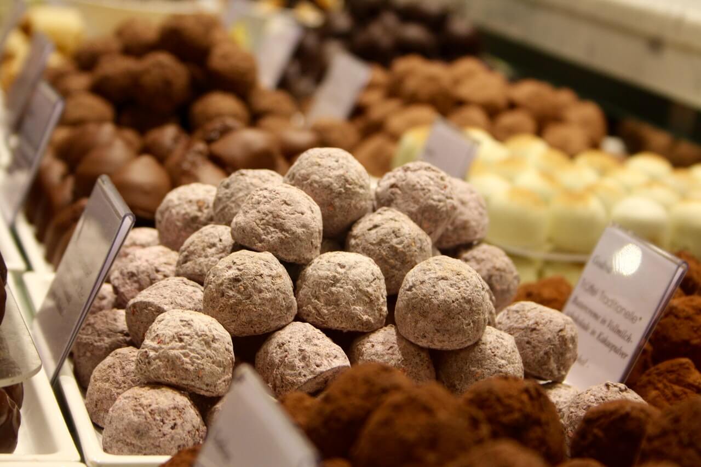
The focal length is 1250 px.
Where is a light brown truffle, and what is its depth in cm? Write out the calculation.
Location: (443, 304)
Endpoints: (395, 311), (490, 298)
Apparent span = sqrt((490 - 395)^2 + (311 - 298)^2) = 96 px
Real span ≈ 3.1 cm
Depth = focal length * real span / apparent span = 1250 * 3.1 / 96 = 40.4 cm
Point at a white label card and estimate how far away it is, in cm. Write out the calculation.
Location: (81, 274)
Endpoints: (46, 373), (115, 188)
Apparent span = sqrt((115 - 46)^2 + (373 - 188)^2) = 197 px
Real span ≈ 6.7 cm
Depth = focal length * real span / apparent span = 1250 * 6.7 / 197 = 42.5 cm
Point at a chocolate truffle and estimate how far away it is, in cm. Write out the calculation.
Location: (519, 414)
Endpoints: (477, 382), (564, 447)
Apparent span = sqrt((564 - 477)^2 + (447 - 382)^2) = 109 px
Real span ≈ 3.0 cm
Depth = focal length * real span / apparent span = 1250 * 3.0 / 109 = 34.4 cm
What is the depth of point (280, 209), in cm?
40.8
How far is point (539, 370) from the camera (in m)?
0.422
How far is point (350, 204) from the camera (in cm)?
43.0
